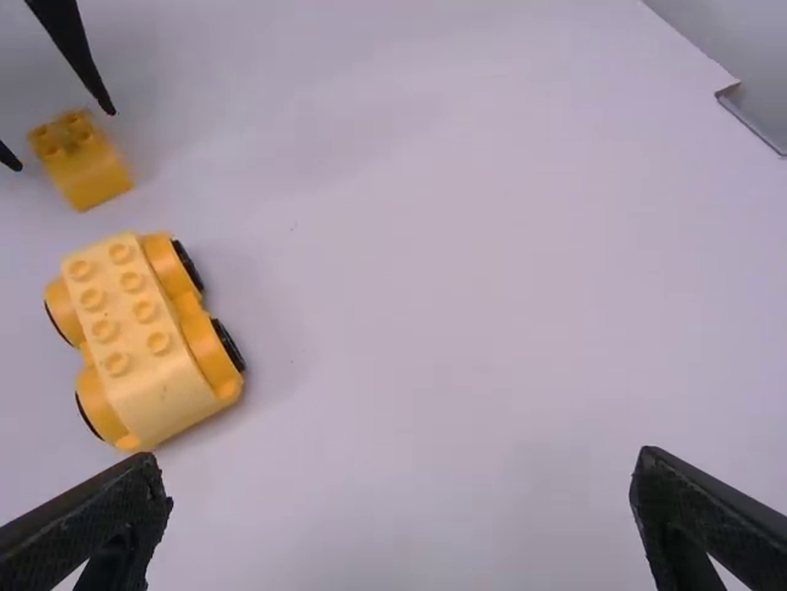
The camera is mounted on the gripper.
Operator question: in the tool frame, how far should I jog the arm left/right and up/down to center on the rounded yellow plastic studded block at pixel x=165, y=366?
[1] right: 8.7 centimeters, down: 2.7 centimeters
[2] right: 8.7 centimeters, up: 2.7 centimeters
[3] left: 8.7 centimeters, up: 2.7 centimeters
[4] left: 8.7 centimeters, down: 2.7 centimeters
4

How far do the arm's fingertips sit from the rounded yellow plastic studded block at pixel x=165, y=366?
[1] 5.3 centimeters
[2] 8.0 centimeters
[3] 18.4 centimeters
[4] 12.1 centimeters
4

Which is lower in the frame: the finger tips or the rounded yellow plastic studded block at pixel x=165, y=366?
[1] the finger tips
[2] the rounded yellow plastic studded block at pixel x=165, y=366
1

